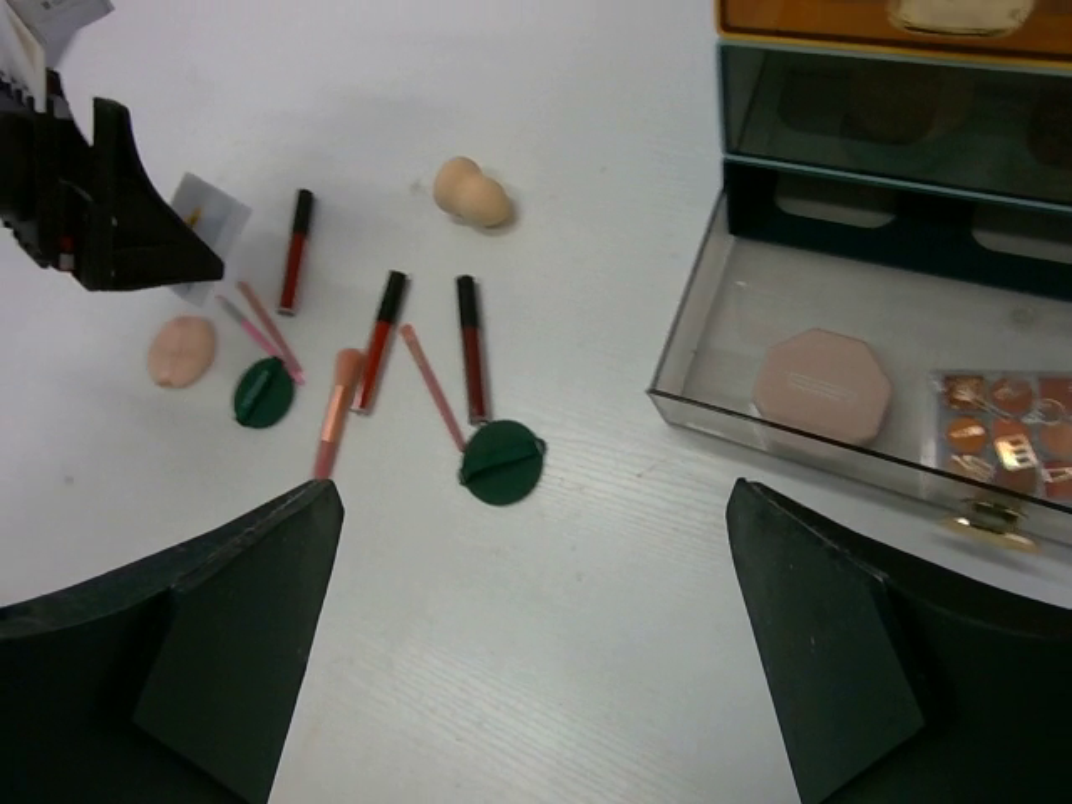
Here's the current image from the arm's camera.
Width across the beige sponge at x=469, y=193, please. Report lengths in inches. roughly 1.5in
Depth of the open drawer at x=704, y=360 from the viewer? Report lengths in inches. roughly 15.4in
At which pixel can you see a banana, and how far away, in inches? I can't see the banana here.
